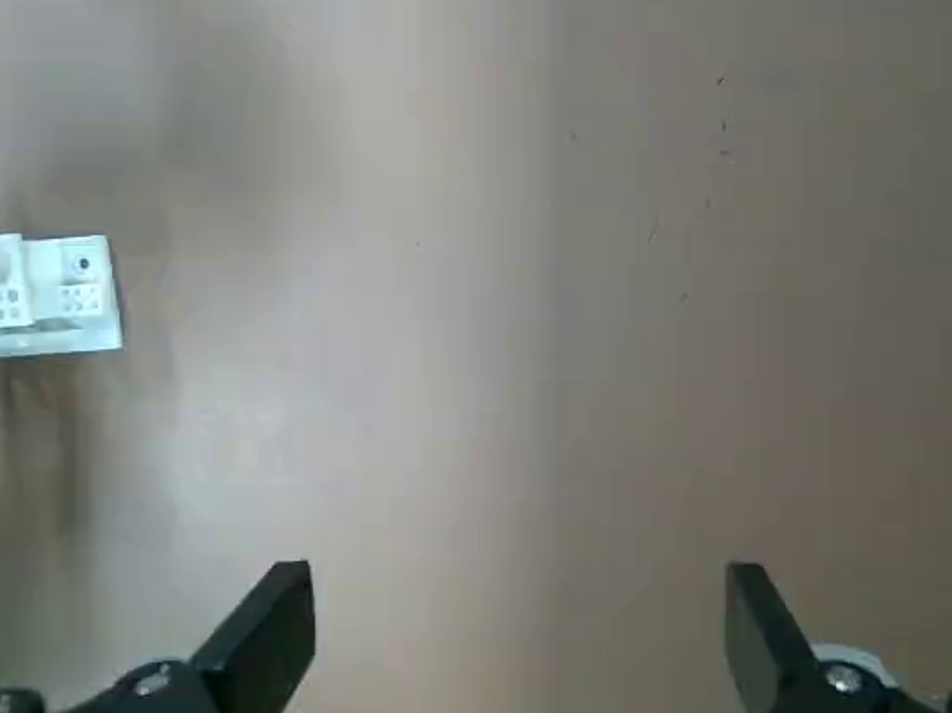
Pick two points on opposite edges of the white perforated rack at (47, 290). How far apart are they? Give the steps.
Actual size ≈ 9.9 cm
Opposite edges: (52, 239), (52, 351)
Size in pixels = 351 − 239 = 112 px
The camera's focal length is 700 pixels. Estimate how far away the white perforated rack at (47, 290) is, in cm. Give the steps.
Distance from the camera = focal length × actual size / size in pixels = 700 × 9.9 / 112 = 61.9 cm
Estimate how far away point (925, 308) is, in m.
0.571
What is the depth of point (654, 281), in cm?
58.4
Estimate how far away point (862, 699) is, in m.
0.093
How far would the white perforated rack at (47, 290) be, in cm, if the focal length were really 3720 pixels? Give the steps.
Distance from the camera = focal length × actual size / size in pixels = 3720 × 9.9 / 112 = 328.8 cm
